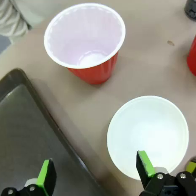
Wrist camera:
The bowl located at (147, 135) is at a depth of 9 in.
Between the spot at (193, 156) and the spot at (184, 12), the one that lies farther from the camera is the spot at (184, 12).
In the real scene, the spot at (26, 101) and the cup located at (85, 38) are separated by 6 in, point to point.
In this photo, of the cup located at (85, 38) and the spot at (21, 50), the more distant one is the spot at (21, 50).
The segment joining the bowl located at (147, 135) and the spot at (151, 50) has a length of 6 in.
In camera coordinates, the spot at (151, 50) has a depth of 10 in.
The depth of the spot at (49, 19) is 12 in.
